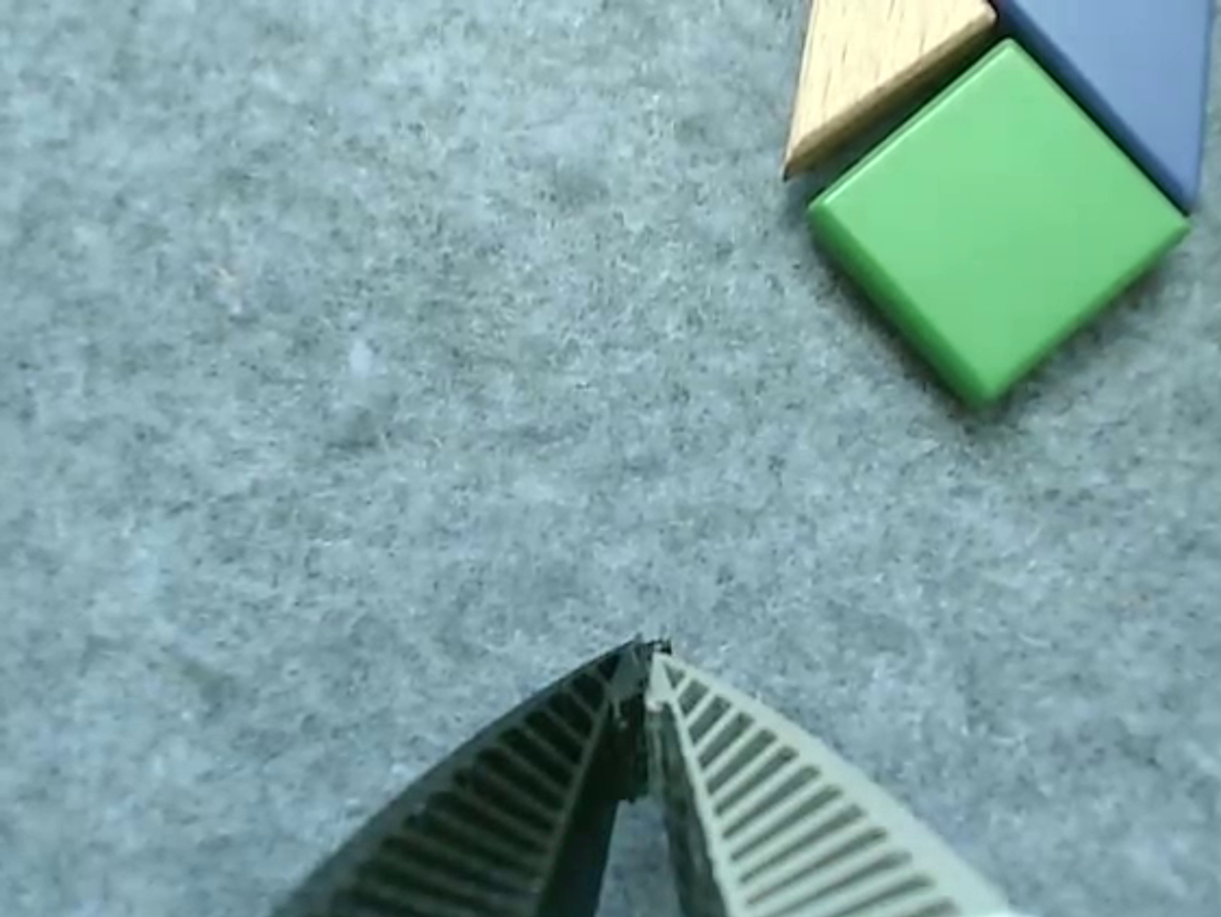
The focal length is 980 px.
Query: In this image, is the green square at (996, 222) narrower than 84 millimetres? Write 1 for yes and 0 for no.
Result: 1
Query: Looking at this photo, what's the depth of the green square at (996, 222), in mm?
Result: Depth: 127 millimetres.
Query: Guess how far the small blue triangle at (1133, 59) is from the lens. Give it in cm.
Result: It's about 12.7 centimetres away.
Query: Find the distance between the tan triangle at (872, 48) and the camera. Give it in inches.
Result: I'd estimate 5.1 inches.
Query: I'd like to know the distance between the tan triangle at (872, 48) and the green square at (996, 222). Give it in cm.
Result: They're about 2.8 centimetres apart.
